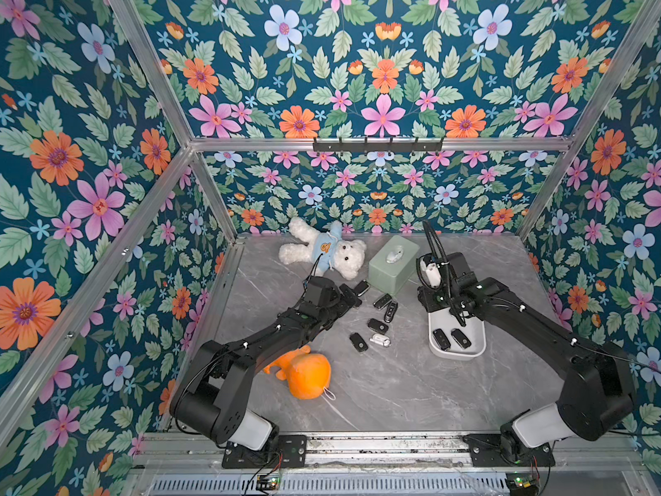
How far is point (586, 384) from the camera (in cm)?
42.2
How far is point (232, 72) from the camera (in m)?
0.798
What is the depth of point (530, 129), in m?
0.928
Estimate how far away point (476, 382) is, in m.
0.862
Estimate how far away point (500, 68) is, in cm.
79.4
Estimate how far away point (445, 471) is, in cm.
72.6
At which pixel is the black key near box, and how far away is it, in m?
(443, 341), 0.921 m
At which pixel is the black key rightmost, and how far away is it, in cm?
(459, 336), 93.7 cm
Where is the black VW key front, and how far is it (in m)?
(360, 345), 0.919 m
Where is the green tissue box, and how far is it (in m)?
(396, 260), 1.048 m
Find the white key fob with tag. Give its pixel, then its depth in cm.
(385, 341), 93.1 cm
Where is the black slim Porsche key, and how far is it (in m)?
(391, 308), 0.996 m
